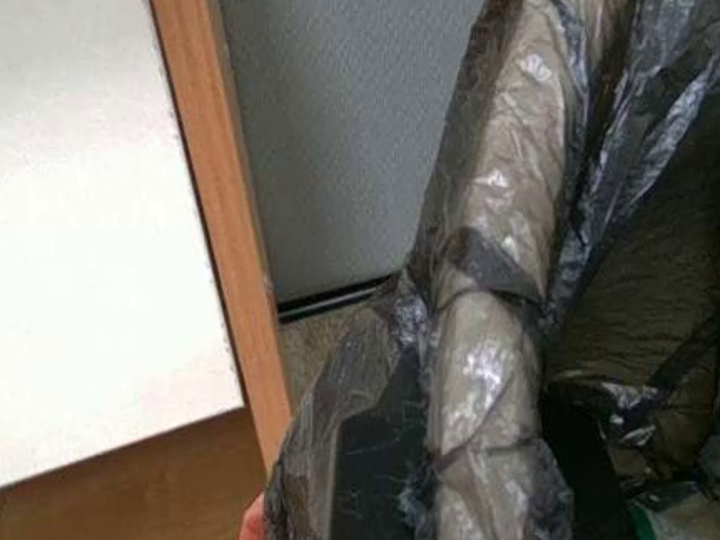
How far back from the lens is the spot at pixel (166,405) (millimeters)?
about 259 mm
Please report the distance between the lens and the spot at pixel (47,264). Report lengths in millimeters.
about 212 mm
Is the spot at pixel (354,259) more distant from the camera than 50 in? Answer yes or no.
no
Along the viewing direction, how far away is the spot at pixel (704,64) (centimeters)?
about 15.0 cm
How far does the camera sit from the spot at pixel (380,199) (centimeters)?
about 64.9 cm
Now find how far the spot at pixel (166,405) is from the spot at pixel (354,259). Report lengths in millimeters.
about 422 mm
